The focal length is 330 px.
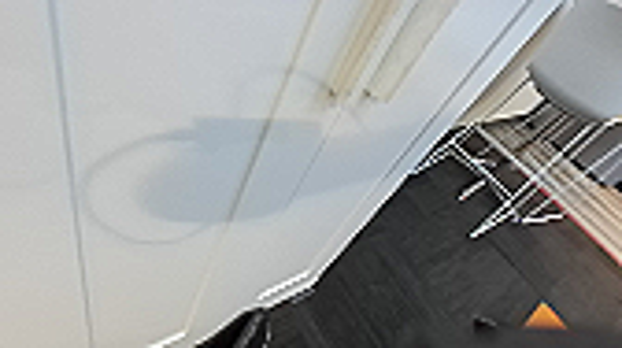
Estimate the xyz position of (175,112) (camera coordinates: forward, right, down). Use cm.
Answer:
(31.0, -12.2, -6.6)

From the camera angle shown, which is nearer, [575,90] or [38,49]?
[38,49]

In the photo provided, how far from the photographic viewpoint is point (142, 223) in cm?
41.1

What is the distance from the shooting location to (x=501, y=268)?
1.738 metres

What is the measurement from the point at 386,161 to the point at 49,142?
56.9 cm

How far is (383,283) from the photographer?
1.384 m

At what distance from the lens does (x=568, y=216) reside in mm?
2426

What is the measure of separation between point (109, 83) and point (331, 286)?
1.154m

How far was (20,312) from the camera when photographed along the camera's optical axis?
1.344 ft

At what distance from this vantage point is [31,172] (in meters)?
0.277

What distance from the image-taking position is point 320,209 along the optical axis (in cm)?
69.8

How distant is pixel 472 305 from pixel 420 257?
0.298 metres

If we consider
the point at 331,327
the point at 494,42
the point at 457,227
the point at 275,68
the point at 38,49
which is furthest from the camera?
the point at 457,227

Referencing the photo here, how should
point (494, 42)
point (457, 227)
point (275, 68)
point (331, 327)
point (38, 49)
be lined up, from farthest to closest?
point (457, 227) → point (331, 327) → point (494, 42) → point (275, 68) → point (38, 49)

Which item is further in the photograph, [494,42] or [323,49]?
[494,42]

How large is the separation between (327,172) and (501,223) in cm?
186.5

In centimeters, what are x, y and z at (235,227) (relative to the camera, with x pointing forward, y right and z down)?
(55.4, -11.9, 7.4)

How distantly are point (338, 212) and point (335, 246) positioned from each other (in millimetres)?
240

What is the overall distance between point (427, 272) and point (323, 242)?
0.834 meters

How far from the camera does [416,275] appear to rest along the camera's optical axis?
1.479 metres

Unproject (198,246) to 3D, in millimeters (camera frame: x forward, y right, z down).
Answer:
(531, -174, 101)

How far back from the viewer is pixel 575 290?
6.064 ft
